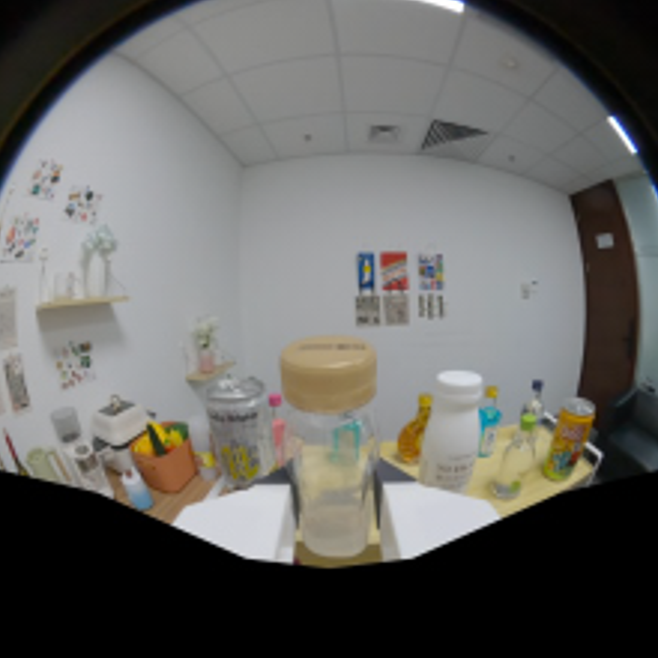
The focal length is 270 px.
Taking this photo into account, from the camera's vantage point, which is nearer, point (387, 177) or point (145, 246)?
point (145, 246)

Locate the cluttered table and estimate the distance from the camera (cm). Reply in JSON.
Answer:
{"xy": [489, 480], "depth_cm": 22.9}

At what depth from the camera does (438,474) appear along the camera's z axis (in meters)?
0.178

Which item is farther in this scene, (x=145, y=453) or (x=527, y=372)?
(x=527, y=372)

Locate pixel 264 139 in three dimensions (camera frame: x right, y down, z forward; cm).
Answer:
(-49.7, -147.8, 157.9)

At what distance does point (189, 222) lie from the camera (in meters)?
1.303

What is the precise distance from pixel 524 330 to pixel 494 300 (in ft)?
1.463

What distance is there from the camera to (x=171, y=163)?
3.314 ft

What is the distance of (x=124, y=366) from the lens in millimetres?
820

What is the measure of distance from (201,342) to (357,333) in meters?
1.152

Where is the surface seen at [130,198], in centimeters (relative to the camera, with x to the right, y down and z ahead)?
(-87.5, -58.1, 77.5)

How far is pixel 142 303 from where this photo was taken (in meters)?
0.953

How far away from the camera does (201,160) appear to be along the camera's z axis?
130.2cm

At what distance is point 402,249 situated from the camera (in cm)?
192.5

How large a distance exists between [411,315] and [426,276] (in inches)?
13.08

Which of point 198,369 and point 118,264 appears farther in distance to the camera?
point 198,369

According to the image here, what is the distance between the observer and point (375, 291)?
1976mm

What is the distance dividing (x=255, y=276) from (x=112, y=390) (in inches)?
59.06
